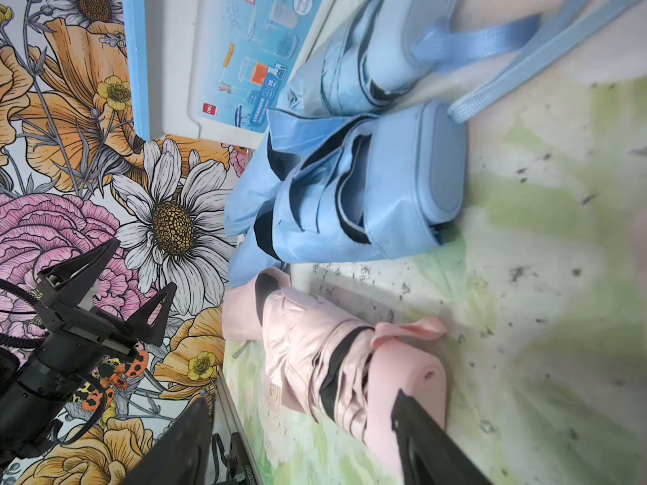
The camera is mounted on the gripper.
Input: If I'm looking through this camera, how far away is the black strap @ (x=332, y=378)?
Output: 13.6 cm
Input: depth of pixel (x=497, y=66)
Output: 12.5 cm
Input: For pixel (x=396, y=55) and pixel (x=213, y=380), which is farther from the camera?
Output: pixel (x=213, y=380)
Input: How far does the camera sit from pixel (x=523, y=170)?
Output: 11.1 cm
